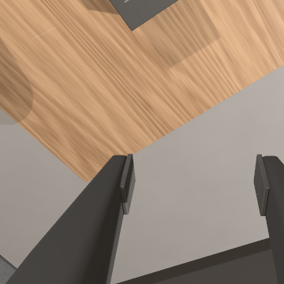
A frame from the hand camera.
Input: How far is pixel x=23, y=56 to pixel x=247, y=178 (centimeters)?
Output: 32.1
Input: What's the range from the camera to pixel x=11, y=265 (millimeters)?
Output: 758
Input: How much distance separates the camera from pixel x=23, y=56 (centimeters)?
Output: 41.3
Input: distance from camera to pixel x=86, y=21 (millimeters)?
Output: 384
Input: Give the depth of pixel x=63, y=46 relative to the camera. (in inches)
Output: 15.8
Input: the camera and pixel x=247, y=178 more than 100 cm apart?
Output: no
